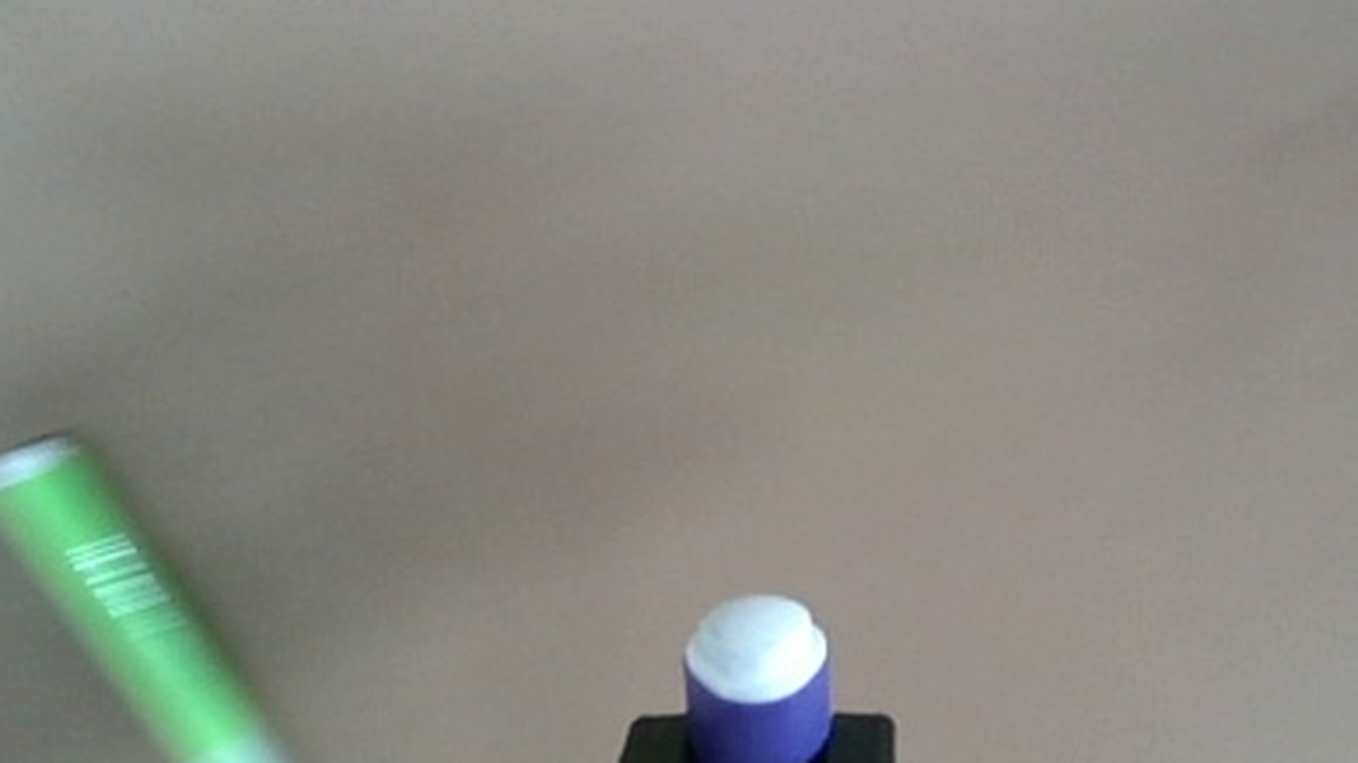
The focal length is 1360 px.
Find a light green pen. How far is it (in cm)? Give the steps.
Pixel: (148, 638)
Edge pixels: (108, 677), (197, 609)
Size in pixels = √((197 − 108)² + (677 − 609)²) = 112 px
Real size ≈ 3.2 cm
Distance from the camera = focal length × real size / size in pixels = 1360 × 3.2 / 112 = 38.9 cm
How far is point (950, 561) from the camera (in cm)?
42.0
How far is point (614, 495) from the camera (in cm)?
39.0
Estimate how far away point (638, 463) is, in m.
0.389
